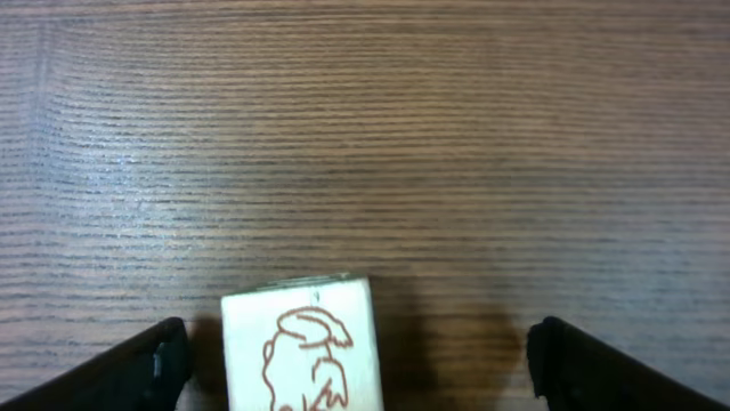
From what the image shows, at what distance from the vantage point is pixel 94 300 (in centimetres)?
10.0

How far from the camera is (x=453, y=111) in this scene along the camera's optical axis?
4.36 inches

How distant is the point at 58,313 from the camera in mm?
100

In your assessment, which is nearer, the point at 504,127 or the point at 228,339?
the point at 228,339

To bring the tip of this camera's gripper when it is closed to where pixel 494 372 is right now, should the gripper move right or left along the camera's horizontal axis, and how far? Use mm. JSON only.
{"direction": "right", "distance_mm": 37}

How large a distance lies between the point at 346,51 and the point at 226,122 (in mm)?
42

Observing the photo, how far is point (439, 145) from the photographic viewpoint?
0.11 metres

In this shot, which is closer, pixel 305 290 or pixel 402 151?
pixel 305 290

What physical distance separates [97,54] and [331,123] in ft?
0.24

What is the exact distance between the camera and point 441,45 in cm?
11.3

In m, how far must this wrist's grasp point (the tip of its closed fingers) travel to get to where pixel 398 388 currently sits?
0.02

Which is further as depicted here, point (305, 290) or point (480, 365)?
point (480, 365)

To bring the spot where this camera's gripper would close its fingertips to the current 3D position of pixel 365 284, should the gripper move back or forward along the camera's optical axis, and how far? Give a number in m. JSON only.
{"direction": "back", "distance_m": 0.021}

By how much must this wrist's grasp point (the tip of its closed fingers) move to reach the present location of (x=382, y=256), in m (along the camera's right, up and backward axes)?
(0.006, 0.020, -0.010)

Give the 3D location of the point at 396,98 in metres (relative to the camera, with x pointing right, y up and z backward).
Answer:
(0.009, 0.032, -0.110)

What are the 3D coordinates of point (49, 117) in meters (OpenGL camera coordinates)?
(-0.091, 0.026, -0.106)

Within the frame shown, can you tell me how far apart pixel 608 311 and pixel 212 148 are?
0.12 m

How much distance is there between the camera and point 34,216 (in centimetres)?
10.2

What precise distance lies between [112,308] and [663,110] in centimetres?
17.2

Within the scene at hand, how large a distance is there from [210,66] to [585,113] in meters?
0.11

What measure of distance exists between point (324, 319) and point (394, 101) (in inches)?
2.66

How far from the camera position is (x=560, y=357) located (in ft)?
0.28

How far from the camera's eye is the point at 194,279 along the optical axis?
102 mm

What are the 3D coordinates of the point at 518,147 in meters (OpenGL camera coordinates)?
(0.046, 0.018, -0.110)

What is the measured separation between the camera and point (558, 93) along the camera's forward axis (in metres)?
0.11
